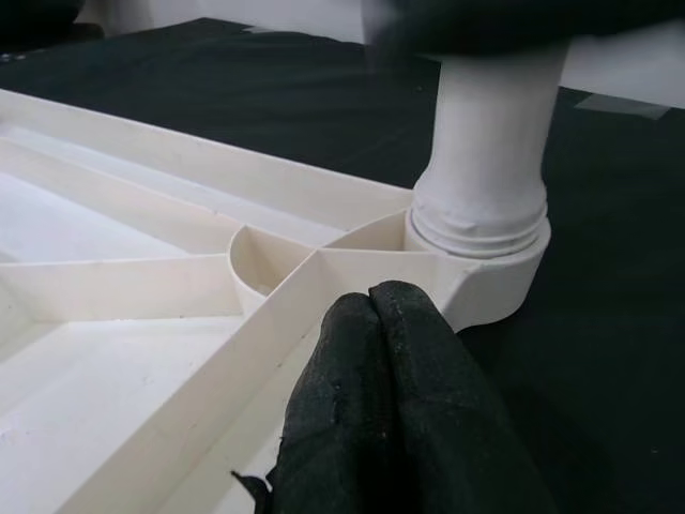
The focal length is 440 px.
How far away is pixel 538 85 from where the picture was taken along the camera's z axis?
14.2cm

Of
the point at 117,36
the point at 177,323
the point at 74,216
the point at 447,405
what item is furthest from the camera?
the point at 117,36

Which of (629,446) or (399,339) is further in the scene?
(629,446)

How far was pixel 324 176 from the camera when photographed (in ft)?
0.796

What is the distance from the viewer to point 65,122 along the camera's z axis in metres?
0.371

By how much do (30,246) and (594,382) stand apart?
340 mm

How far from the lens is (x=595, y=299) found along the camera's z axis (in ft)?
0.740

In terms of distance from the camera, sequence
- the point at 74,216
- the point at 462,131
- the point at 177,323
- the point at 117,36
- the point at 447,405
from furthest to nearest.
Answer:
the point at 117,36 → the point at 74,216 → the point at 177,323 → the point at 462,131 → the point at 447,405

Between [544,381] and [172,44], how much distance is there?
0.890 meters

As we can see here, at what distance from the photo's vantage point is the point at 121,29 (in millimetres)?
960

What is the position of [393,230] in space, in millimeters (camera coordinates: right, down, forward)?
(24, -14, 213)

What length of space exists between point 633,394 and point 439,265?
4.02 inches

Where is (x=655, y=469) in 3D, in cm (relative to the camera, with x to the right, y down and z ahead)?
(11.9, 8.0, 16.3)

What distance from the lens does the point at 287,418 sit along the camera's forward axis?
0.071 meters

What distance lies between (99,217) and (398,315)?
0.972ft

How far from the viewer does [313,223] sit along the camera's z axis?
0.882ft

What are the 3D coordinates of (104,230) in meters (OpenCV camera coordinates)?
(-0.163, -0.020, 0.293)

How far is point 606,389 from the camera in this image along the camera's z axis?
18.9 centimetres

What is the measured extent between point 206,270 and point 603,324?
197 millimetres

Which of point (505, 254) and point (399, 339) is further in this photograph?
point (505, 254)

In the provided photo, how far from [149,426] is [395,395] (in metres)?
0.111

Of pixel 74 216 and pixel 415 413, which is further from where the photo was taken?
pixel 74 216

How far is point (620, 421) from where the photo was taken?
0.584 ft
